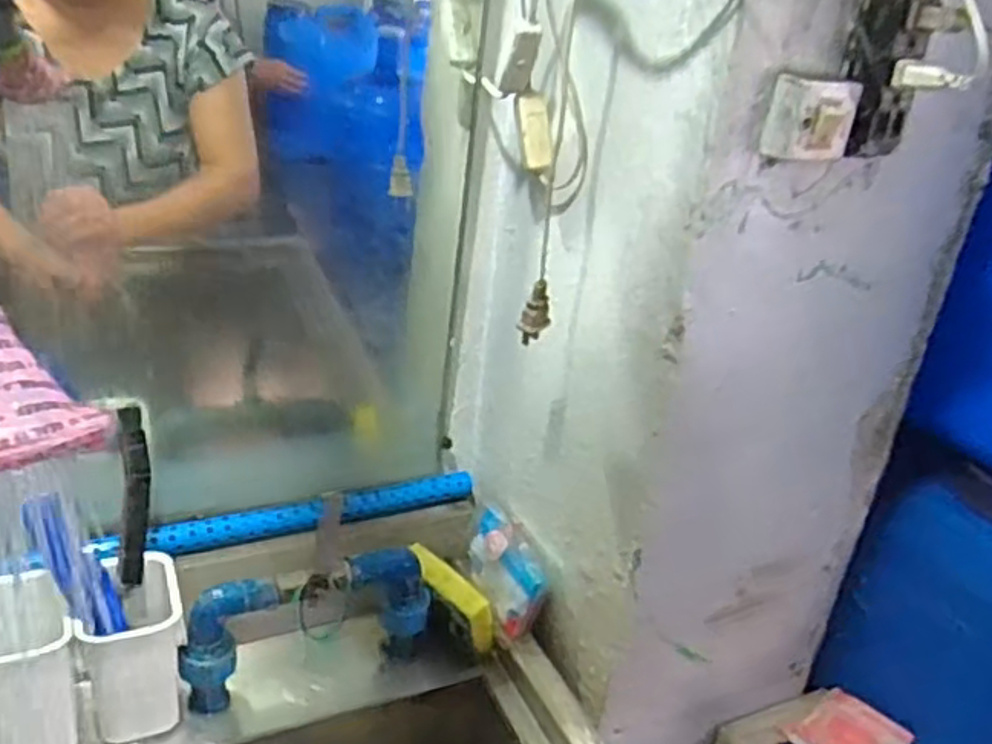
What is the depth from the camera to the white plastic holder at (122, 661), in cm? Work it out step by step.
Edge pixels: (146, 555), (180, 723)
Actual size parallel to the image plane ≈ 12.8 cm
Size in pixels = √((180 − 146)² + (723 − 555)²) = 171 px
Focal length ≈ 870 px
Depth = focal length × actual size ÷ size in pixels = 870 × 12.8 ÷ 171 = 65.1 cm
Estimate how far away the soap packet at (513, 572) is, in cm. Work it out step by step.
Edge pixels: (481, 509), (534, 622)
Actual size parallel to the image plane ≈ 11.1 cm
Size in pixels = √((534 − 481)² + (622 − 509)²) = 125 px
Depth = focal length × actual size ÷ size in pixels = 870 × 11.1 ÷ 125 = 77.3 cm
